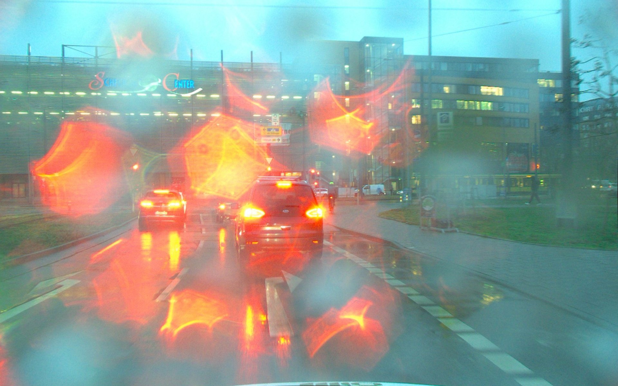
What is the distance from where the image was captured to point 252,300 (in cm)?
1038

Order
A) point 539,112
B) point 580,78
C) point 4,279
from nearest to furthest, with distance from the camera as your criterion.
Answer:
point 4,279
point 580,78
point 539,112

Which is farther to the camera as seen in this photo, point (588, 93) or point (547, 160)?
point (547, 160)

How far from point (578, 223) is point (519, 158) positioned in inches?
172

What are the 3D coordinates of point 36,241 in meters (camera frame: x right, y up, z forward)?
(-7.93, -1.41, 14.82)

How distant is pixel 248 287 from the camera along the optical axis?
10.3m

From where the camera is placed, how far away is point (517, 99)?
16.1 meters

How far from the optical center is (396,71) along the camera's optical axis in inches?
670

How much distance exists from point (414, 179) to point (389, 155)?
1.12 meters

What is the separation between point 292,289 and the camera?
411 inches

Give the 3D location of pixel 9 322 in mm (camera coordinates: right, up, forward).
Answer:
(-3597, -1491, 6140)

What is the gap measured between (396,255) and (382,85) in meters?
5.33

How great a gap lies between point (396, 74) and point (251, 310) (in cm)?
975

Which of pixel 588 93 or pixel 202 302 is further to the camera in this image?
pixel 588 93

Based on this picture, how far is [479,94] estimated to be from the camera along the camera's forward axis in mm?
16633

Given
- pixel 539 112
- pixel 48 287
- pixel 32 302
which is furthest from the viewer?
pixel 539 112

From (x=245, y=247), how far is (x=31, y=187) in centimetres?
7169

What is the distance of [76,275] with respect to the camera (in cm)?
950

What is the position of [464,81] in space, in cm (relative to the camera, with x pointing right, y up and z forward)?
(483, 330, 1669)

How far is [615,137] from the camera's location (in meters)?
13.8

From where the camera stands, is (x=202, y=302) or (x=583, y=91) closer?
(x=202, y=302)

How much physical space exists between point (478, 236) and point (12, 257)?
13.0m

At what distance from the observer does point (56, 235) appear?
54.2 ft
